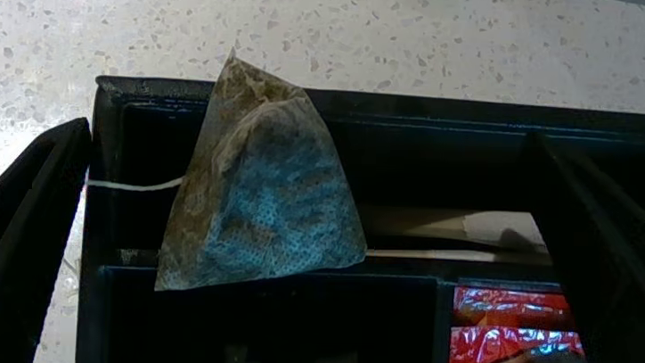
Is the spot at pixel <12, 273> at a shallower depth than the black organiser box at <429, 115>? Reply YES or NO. YES
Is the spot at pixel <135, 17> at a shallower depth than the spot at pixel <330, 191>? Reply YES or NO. NO
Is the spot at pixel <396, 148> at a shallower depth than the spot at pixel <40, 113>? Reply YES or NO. YES
